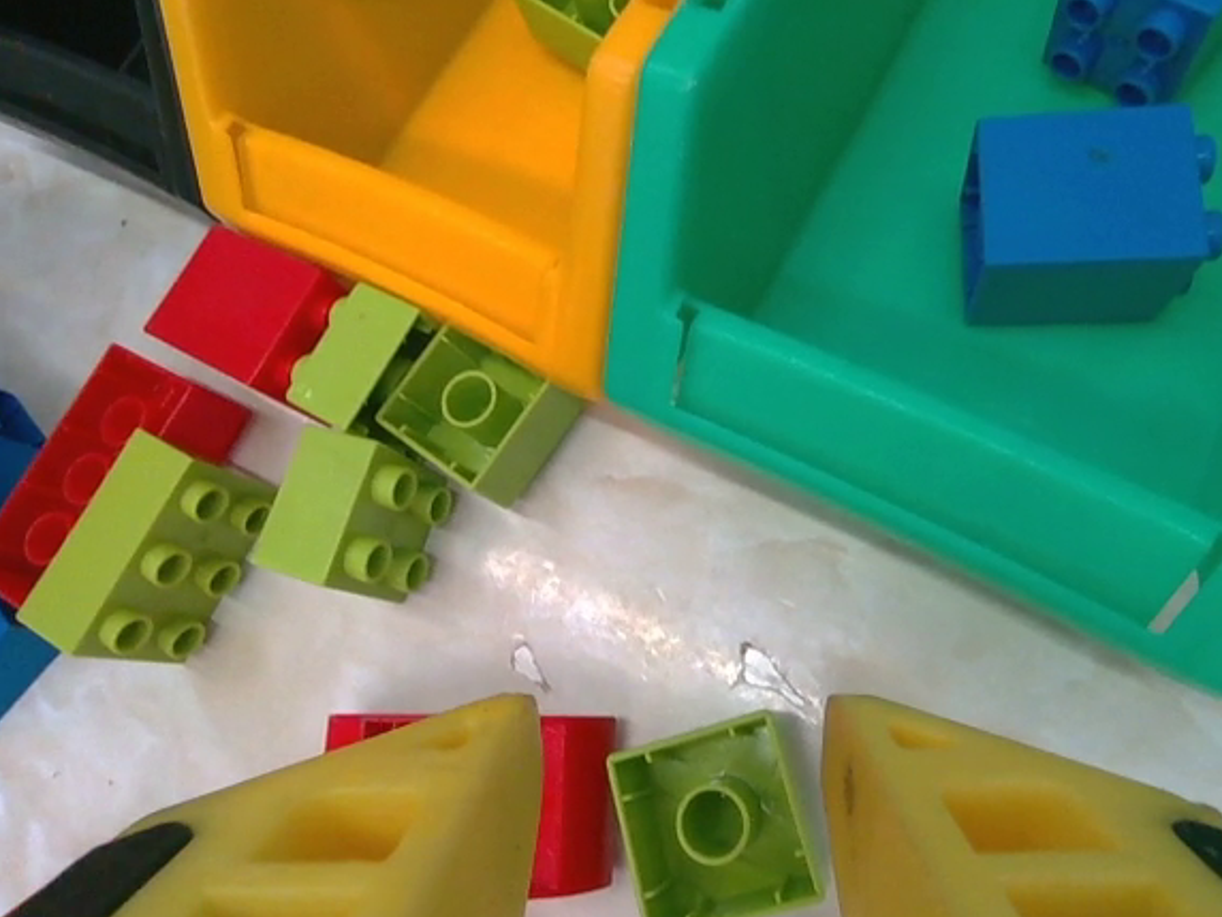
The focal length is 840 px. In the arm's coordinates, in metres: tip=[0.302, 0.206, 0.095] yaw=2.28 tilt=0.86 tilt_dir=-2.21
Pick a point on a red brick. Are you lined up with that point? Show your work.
Red brick: pixel (560, 806)
Spot straight below the gripper: (763, 742)
Gap right in the image ≈ -0.040 m
Gap up in the image ≈ -0.011 m
Image right, in the arm's axes = (cos(yaw), sin(yaw)) = (cos(2.28), sin(2.28)) = (-0.651, 0.759)
Image up, in the arm's axes = (-sin(yaw), cos(yaw)) = (-0.759, -0.651)
Move = gap right * image right + gap up * image up = -0.040 * (-0.651, 0.759) + (-0.011) * (-0.759, -0.651) = (0.034, -0.023) m
Goal = tip + move = (0.302, 0.206) + (0.034, -0.023) = (0.336, 0.183) m
Distance to move = sqrt(0.034^2 + (-0.023)^2) = 0.041 m
Lined up (within 0.02 m)? 0.041 >= 0.02, so no
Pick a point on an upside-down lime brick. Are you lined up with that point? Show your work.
Upside-down lime brick: pixel (714, 817)
Spot straight below the gripper: (763, 742)
Gap right in the image ≈ -0.010 m
Gap up in the image ≈ -0.012 m
Image right, in the arm's axes = (cos(yaw), sin(yaw)) = (cos(2.28), sin(2.28)) = (-0.651, 0.759)
Image up, in the arm's axes = (-sin(yaw), cos(yaw)) = (-0.759, -0.651)
Move = gap right * image right + gap up * image up = -0.010 * (-0.651, 0.759) + (-0.012) * (-0.759, -0.651) = (0.016, 0.000) m
Goal = tip + move = (0.302, 0.206) + (0.016, 0.000) = (0.318, 0.206) m
Distance to move = sqrt(0.016^2 + 0.000^2) = 0.016 m
Lined up (within 0.02 m)? 0.016 < 0.02, so yes
